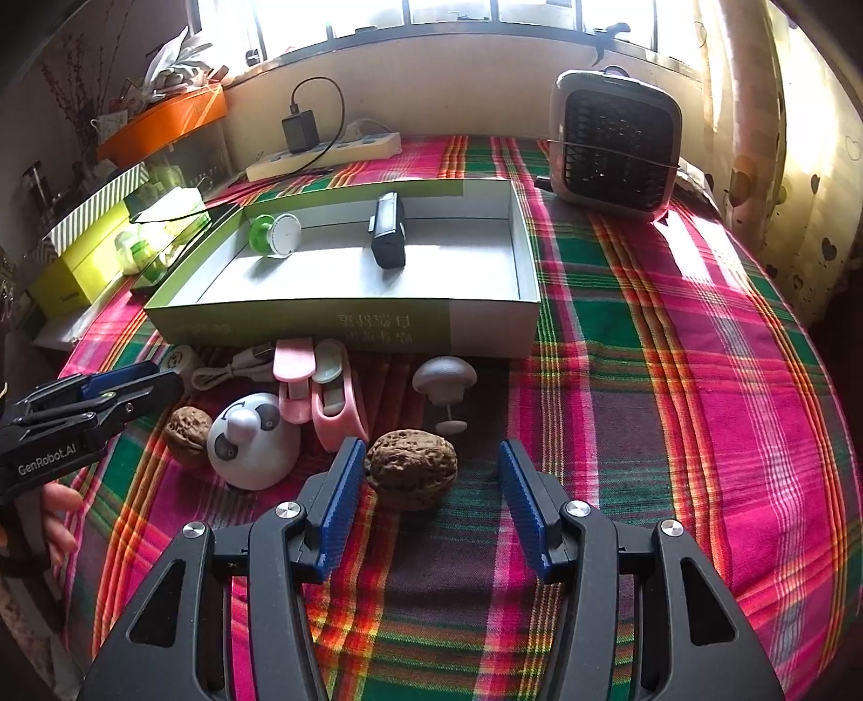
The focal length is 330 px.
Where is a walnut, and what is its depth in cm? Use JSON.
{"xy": [411, 468], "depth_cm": 9.8}
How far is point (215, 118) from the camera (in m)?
0.38
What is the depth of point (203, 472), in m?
0.13
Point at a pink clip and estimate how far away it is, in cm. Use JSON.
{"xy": [295, 354], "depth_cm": 13.2}
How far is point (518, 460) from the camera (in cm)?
9.8
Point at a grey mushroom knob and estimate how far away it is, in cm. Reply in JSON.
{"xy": [442, 378], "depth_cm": 12.5}
